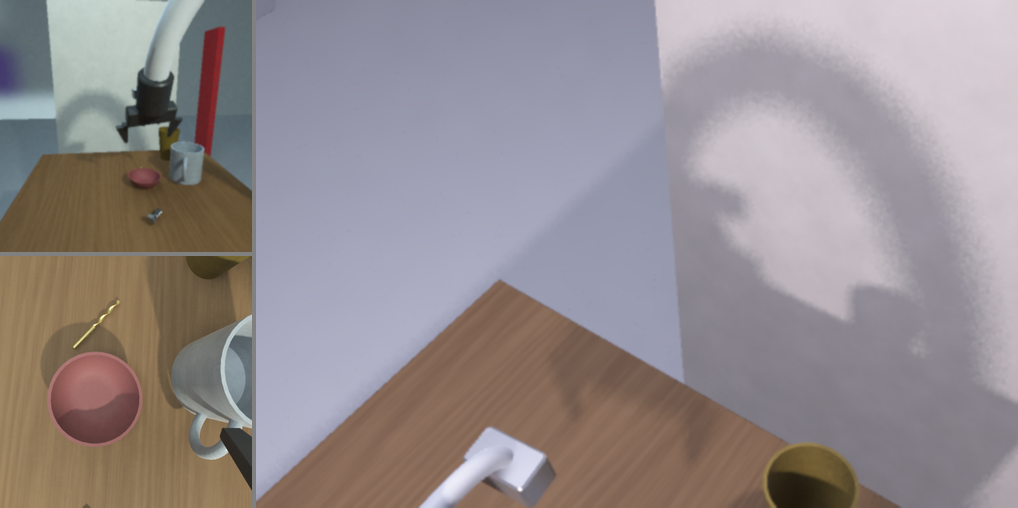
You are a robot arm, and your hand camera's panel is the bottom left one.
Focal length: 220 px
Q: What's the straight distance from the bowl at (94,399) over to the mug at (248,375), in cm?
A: That's roughly 17.1 centimeters.
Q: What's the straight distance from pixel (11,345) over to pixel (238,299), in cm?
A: That's roughly 25.7 centimeters.
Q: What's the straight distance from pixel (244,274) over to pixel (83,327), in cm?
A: That's roughly 20.0 centimeters.
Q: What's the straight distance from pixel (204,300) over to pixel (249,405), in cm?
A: That's roughly 12.5 centimeters.
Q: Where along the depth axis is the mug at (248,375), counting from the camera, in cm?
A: Maybe 25.0 centimeters.
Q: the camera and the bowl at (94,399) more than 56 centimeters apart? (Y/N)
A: N.
